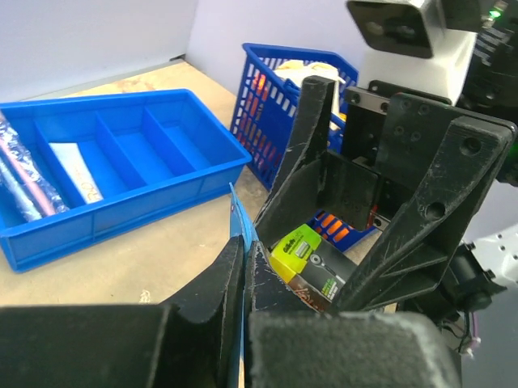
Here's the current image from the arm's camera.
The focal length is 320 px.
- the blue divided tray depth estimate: 55 cm
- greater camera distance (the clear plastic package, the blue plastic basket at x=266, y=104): the blue plastic basket
